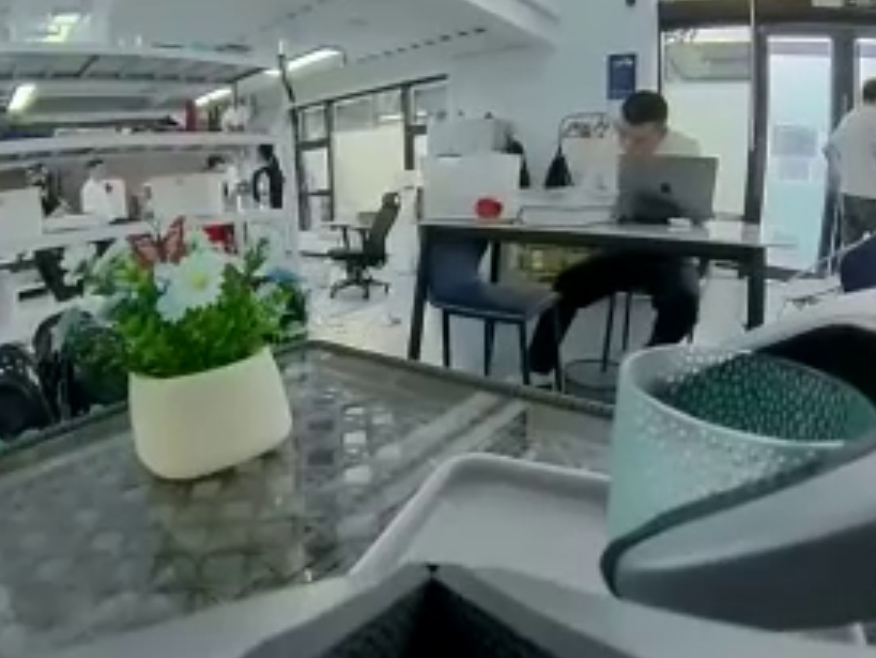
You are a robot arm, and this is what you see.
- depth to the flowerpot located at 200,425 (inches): 12.5
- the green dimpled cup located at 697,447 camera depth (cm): 10.7
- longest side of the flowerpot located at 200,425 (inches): 4.6
